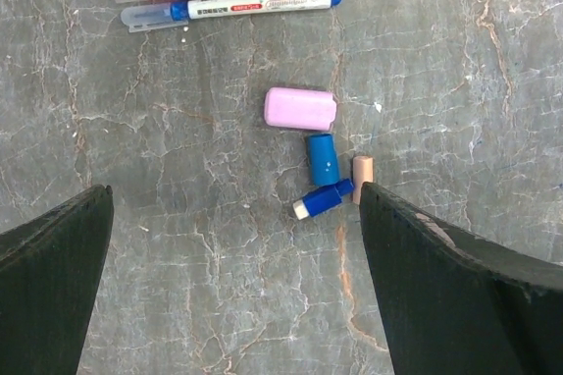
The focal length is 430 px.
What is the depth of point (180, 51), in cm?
27.2
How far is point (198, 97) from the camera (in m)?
0.276
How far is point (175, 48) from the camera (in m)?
0.272
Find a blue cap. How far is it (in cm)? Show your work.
Pixel: (324, 164)
Opposite edges: (319, 134), (327, 184)
Size in the image = sqrt((327 - 319)**2 + (184 - 134)**2) = 51 px
Real size ~ 3.2 cm
Depth = focal length * real size / size in the image = 430 * 3.2 / 51 = 27.0 cm
